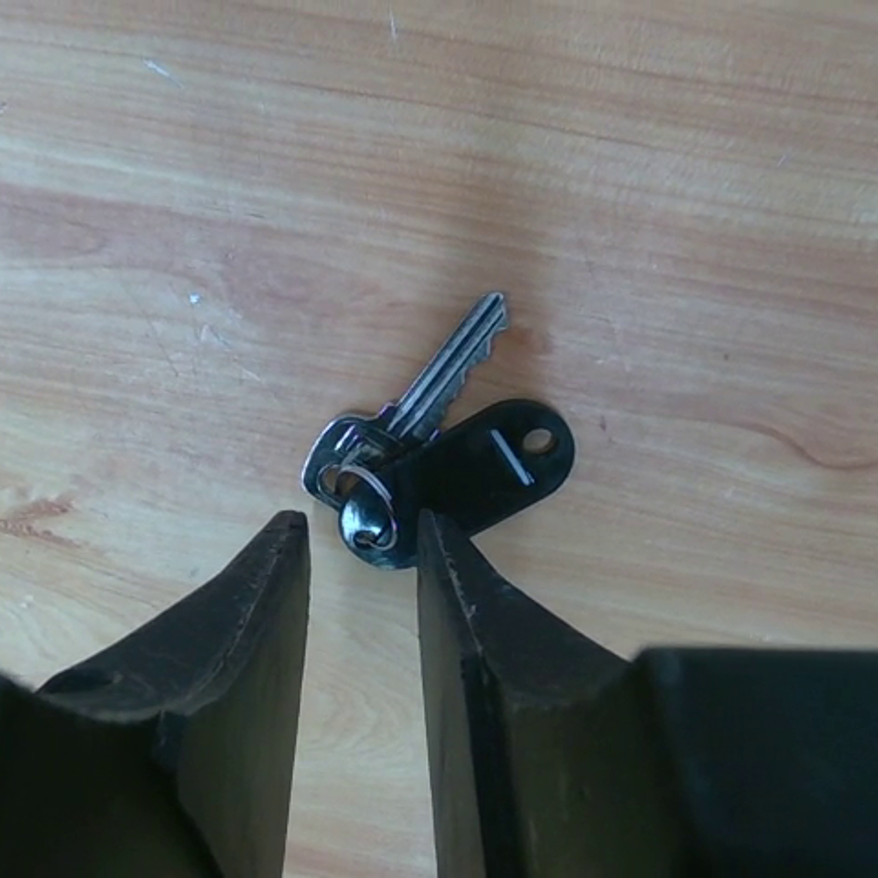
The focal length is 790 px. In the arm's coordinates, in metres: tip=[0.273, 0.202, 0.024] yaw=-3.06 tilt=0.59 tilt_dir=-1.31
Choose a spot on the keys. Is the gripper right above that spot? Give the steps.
Keys: pixel (439, 410)
Where the gripper would land: (335, 522)
Error right in the image ≈ 0.020 m
Error up in the image ≈ 0.021 m
Image right, in the arm's axes = (cos(yaw), sin(yaw)) = (cos(-3.06), sin(-3.06)) = (-0.997, -0.082)
Image up, in the arm's axes = (-sin(yaw), cos(yaw)) = (0.082, -0.997)
Move = error right · image right + error up · image up = 0.020 · (-0.997, -0.082) + 0.021 · (0.082, -0.997) = (-0.018, -0.023) m
Goal = tip + move = (0.273, 0.202) + (-0.018, -0.023) = (0.255, 0.179) m
Distance to move = √((-0.018)² + (-0.023)²) = 0.029 m
Lined up (within 0.02 m)? 0.029 ≥ 0.02, so no
